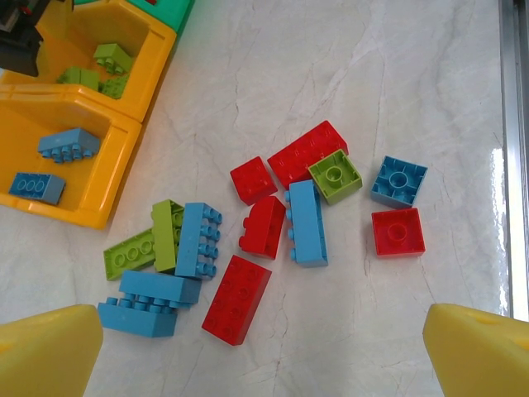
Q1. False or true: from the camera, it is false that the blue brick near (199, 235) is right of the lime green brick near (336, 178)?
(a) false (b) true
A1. b

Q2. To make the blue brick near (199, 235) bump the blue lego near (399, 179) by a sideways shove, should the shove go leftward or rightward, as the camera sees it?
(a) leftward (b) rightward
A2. b

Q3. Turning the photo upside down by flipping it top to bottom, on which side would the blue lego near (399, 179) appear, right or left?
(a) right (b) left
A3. a

